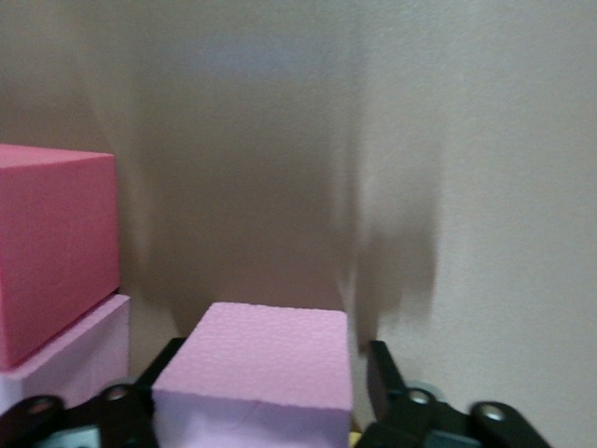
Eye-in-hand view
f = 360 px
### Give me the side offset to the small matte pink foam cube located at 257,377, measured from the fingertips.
3 mm left.

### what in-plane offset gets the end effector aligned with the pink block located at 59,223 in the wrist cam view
69 mm left / 68 mm up.

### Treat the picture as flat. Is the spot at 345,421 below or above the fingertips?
Below.

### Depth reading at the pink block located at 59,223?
117 mm.

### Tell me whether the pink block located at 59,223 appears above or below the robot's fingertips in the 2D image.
Above.

